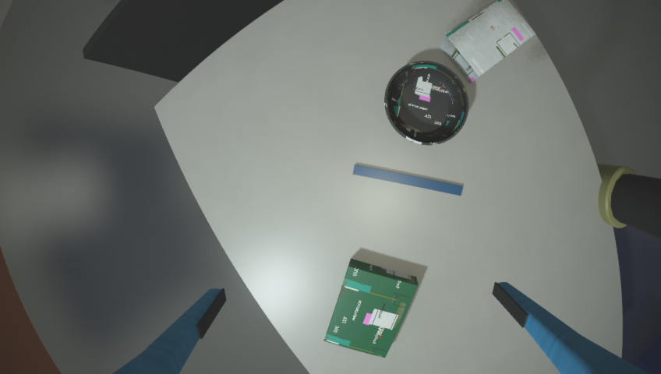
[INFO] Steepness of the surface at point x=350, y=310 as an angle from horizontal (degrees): 0
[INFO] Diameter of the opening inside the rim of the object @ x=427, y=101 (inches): 3.4
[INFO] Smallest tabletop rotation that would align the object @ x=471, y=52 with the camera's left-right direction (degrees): 38
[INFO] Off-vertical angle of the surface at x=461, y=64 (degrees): 0
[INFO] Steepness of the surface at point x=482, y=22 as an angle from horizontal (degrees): 0
